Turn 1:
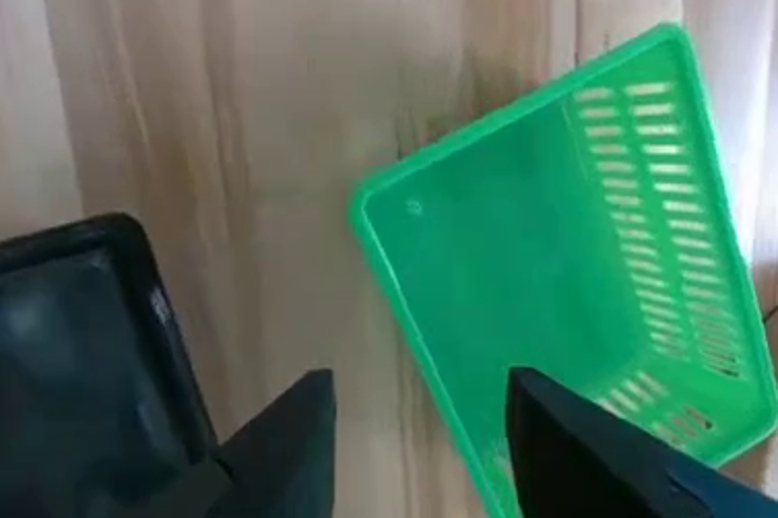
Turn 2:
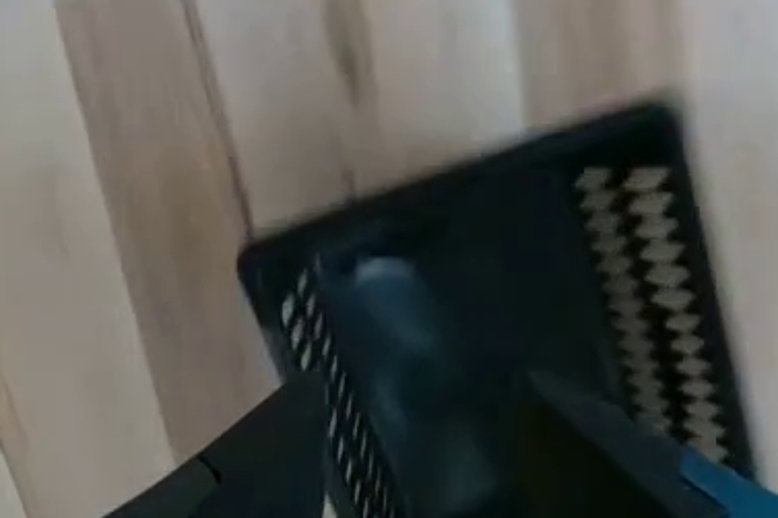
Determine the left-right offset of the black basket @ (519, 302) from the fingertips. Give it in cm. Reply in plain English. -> Measured sideways from the fingers, the position of the black basket @ (519, 302) is 4.0 centimetres right.
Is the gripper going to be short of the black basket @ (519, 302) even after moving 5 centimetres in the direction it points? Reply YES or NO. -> YES
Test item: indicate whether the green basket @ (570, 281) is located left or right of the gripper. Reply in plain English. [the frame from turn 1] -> To center on the green basket @ (570, 281), the arm must translate right.
